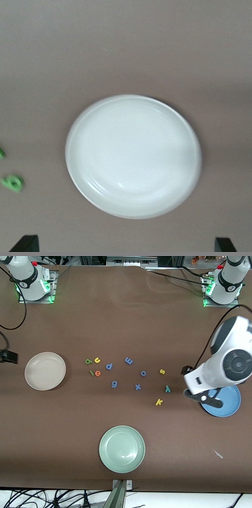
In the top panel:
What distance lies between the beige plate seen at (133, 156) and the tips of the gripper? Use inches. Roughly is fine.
Roughly 12 in

